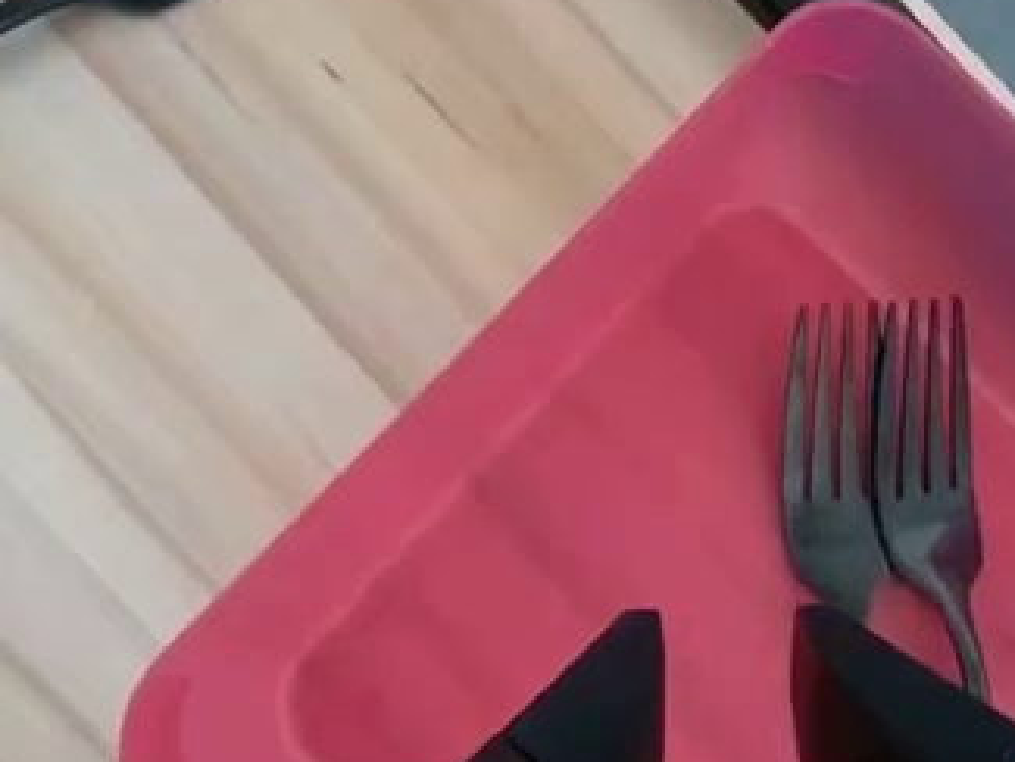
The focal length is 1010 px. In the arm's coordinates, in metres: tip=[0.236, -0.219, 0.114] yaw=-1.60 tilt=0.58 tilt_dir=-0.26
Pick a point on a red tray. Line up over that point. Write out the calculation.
Red tray: pixel (588, 529)
Where the gripper would land: (611, 663)
Gap right in the picture ≈ -0.005 m
Gap up in the picture ≈ 0.029 m
Picture right, in the arm's axes = (cos(yaw), sin(yaw)) = (cos(-1.60), sin(-1.60)) = (-0.029, -1.000)
Picture up, in the arm's axes = (-sin(yaw), cos(yaw)) = (1.000, -0.029)
Move = gap right × picture right + gap up × picture up = -0.005 × (-0.029, -1.000) + 0.029 × (1.000, -0.029) = (0.029, 0.004) m
New position = tip + move = (0.236, -0.219) + (0.029, 0.004) = (0.265, -0.215) m
Length of the move = √(0.029² + 0.004²) = 0.029 m
Lined up before the move (within 0.02 m)? 0.029 ≥ 0.02, so no
